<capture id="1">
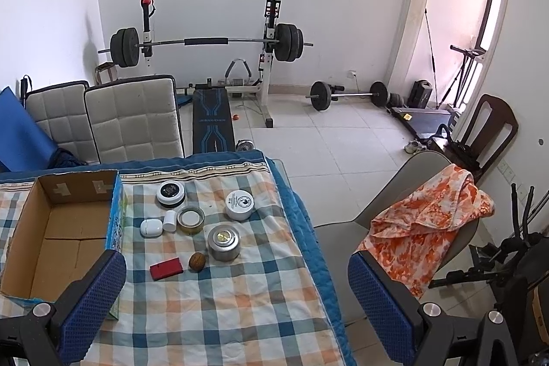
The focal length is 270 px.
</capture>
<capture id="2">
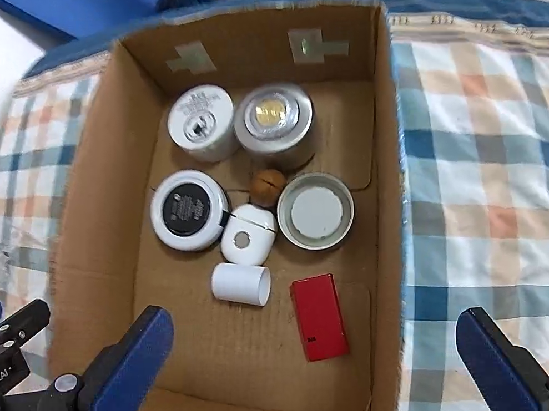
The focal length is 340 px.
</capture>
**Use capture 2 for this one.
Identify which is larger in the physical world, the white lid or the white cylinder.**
the white lid

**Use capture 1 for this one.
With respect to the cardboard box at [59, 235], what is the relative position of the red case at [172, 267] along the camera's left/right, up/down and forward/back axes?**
0.329 meters right, then 0.042 meters down, then 0.027 meters back

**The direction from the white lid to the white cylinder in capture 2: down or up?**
down

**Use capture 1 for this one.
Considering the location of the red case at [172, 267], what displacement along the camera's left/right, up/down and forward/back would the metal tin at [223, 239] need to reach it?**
0.112 meters left, then 0.063 meters down, then 0.014 meters back

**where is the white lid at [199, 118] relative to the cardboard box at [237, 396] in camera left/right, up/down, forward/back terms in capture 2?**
0.038 meters left, then 0.261 meters up, then 0.030 meters forward

